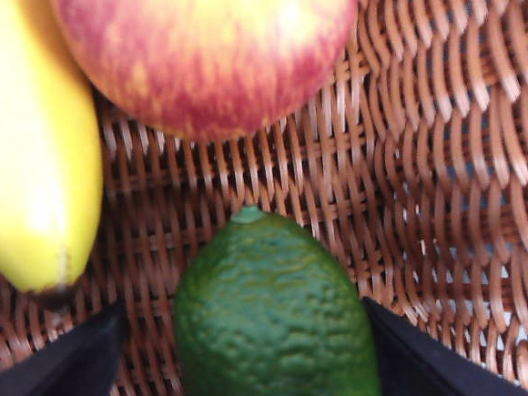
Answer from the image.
Which way should the yellow banana slide to reach the farther side edge of the photo, right or left?
=> Right
Plotting raw top-origin pixel (x, y) centers on a standard y-up chart, which point sits nearer the chart's bottom, the yellow banana or the avocado?
=> The yellow banana
Would it be false to say the red-yellow apple is to the right of the yellow banana from the camera's view?
=> No
Suppose the image were accidentally flipped left-to-right. On which side of centre would the wicker basket at [455, 175] then be, left or right?
=> Left
